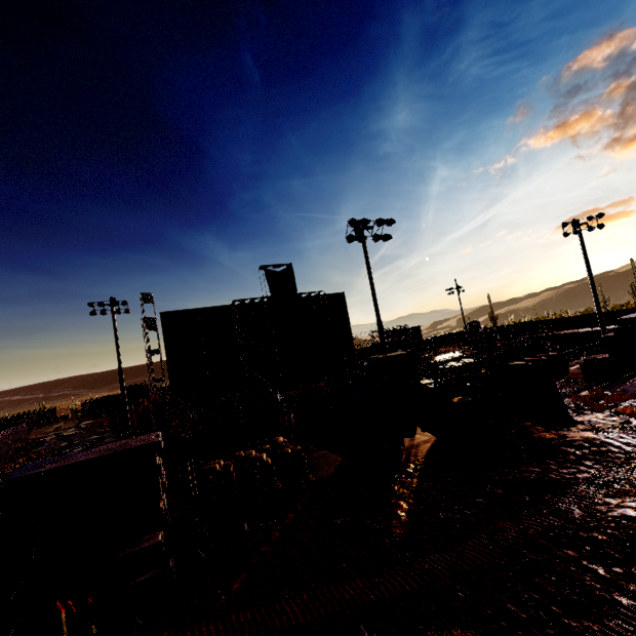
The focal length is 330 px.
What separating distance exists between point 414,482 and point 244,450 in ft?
59.5

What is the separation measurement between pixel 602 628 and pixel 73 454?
45.4ft

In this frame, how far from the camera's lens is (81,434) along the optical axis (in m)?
35.1

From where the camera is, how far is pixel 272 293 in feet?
132

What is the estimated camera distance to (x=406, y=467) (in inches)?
497

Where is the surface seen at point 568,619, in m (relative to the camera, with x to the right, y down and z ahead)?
(4.17, 5.01, 5.57)

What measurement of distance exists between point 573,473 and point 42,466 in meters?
16.2

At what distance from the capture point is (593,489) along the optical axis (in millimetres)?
9072

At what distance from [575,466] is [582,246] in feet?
78.7

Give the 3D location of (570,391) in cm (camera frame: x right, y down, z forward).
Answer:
(1400, 402, 1844)

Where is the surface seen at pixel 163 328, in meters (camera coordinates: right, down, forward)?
(-17.39, 1.11, 36.61)

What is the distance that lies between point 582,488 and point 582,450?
257 cm

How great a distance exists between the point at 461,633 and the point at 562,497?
539 centimetres

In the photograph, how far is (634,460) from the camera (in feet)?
33.4

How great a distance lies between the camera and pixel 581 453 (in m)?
11.1

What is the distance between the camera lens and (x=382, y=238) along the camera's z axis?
1787 cm

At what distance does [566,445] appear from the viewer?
1176 cm

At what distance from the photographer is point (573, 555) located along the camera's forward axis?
22.7 feet
